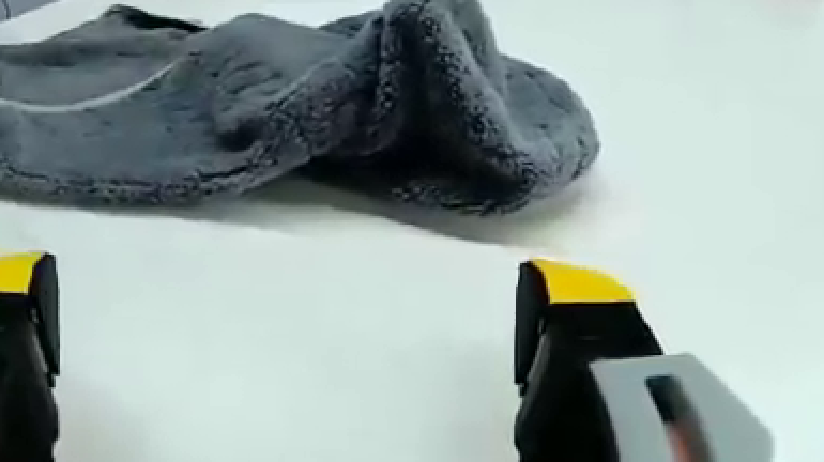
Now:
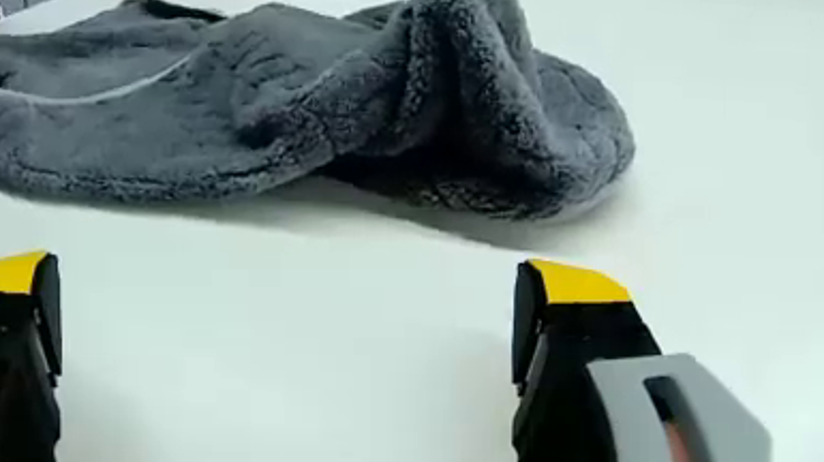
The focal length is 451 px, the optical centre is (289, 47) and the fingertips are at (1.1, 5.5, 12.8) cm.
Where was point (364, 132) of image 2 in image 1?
[338, 134]
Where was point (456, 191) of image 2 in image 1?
[427, 188]
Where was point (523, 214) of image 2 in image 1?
[490, 209]
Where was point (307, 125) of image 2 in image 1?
[284, 127]
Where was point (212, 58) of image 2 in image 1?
[194, 67]
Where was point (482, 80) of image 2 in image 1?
[448, 83]
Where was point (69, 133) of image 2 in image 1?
[58, 139]
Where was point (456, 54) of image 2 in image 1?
[424, 60]
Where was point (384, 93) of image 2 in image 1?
[356, 97]
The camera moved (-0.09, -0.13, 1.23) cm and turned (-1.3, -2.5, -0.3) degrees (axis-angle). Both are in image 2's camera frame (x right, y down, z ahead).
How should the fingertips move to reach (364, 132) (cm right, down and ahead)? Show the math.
In image 1: (338, 134)
Lens distortion: small
Without the rotation = (338, 134) rotated by (1.3, 2.5, 0.3) degrees = (357, 124)
Parallax in y = 124 − 132 = -8 px, too small to triangulate
Depth by eye ≈ 17.6 cm
Right of the camera = (x − centre x) × depth ÷ focal length = (364 − 289) × 17.6 ÷ 451 = 2.9 cm
Down from the camera = (y − centre y) × depth ÷ focal length = (132 − 47) × 17.6 ÷ 451 = 3.3 cm
From the fingertips = (right, down, depth) − fingertips = (2.9, 3.3, 17.6) − (1.1, 5.5, 12.8) = (1.8, -2.2, 4.8) cm
Is that point where the fingertips would close? no
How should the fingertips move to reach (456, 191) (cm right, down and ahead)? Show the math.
In image 1: (427, 188)
Lens distortion: too large to triangulate
Depth by eye ≈ 16.7 cm
Right of the camera ≈ 6.8 cm
Down from the camera ≈ 5.8 cm
From the fingertips = (right, down, depth) − fingertips = (6.8, 5.8, 16.7) − (1.1, 5.5, 12.8) = (5.7, 0.3, 3.9) cm
Is that point where the fingertips would close? no
